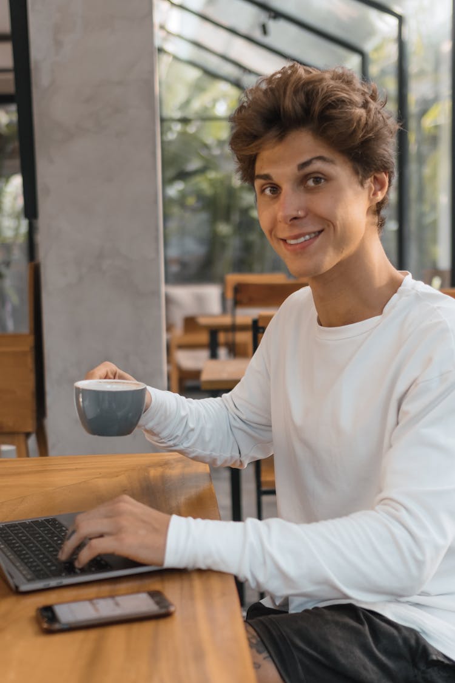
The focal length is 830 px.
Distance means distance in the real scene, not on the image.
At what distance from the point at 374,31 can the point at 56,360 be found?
4.50m

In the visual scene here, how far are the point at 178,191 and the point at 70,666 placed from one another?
24.9ft

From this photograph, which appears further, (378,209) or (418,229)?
(418,229)

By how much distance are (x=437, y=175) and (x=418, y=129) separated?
439mm

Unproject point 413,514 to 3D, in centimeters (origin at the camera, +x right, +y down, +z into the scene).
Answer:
(21, 19, 93)

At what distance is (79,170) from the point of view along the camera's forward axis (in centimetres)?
247

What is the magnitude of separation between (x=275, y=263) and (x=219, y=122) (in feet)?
4.82

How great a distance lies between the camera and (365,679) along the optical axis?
0.97m

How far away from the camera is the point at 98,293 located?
250 centimetres

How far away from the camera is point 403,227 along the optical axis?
611 centimetres

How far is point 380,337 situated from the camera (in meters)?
1.15

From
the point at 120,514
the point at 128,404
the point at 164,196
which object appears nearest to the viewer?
the point at 120,514

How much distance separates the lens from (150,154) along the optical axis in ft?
8.08

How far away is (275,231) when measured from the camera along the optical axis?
1218 millimetres

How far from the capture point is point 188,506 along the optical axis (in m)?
1.15

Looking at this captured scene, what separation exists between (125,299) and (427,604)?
64.3 inches

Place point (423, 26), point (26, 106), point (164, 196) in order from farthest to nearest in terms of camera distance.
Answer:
point (164, 196), point (423, 26), point (26, 106)

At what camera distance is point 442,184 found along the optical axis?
17.7 ft

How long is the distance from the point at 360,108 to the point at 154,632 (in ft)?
2.53

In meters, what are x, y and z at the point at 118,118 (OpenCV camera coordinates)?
(-0.33, -0.66, 2.46)

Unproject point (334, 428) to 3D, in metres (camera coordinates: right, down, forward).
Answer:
(0.15, 0.12, 1.16)

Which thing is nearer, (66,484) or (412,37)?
(66,484)

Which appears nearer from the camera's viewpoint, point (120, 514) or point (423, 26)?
point (120, 514)
